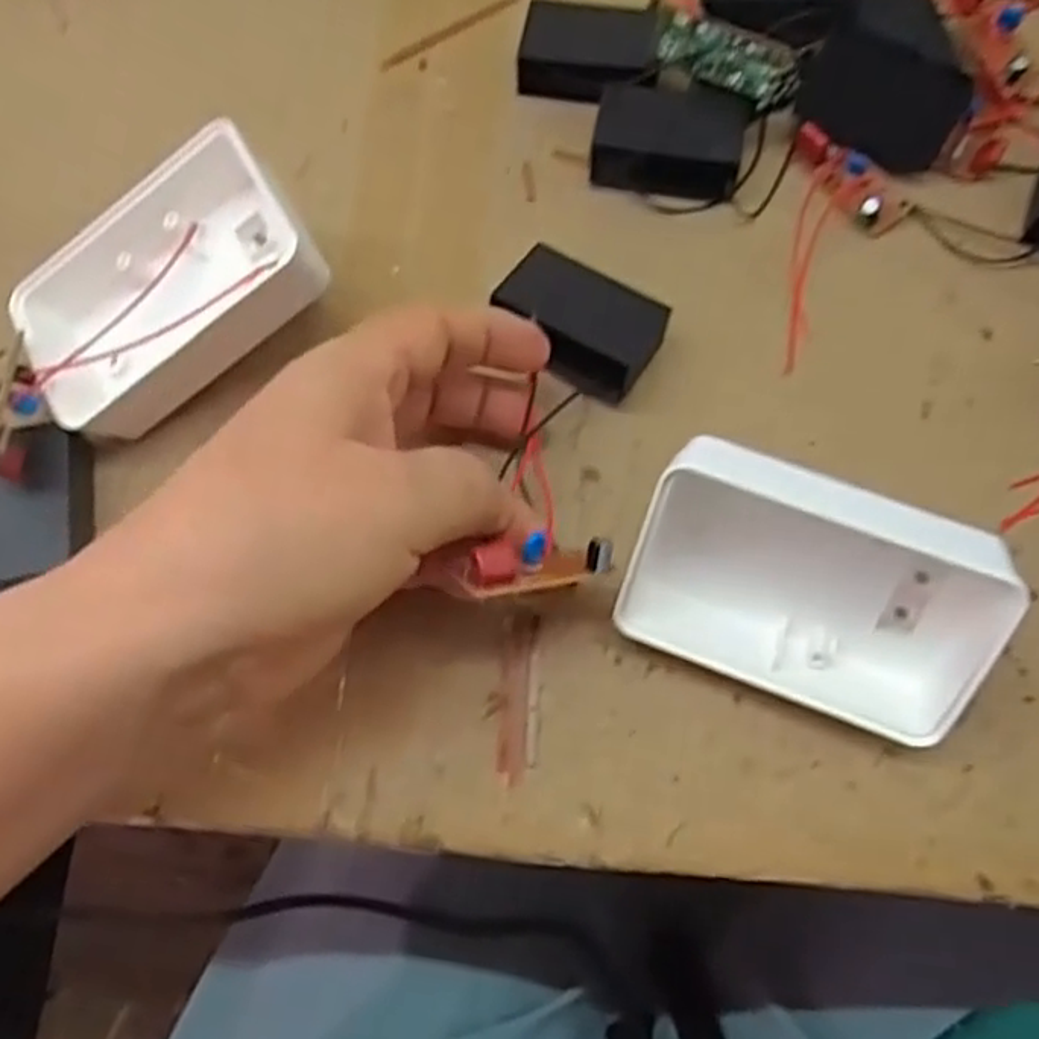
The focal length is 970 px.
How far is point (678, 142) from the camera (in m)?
0.317
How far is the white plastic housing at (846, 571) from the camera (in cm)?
25.4
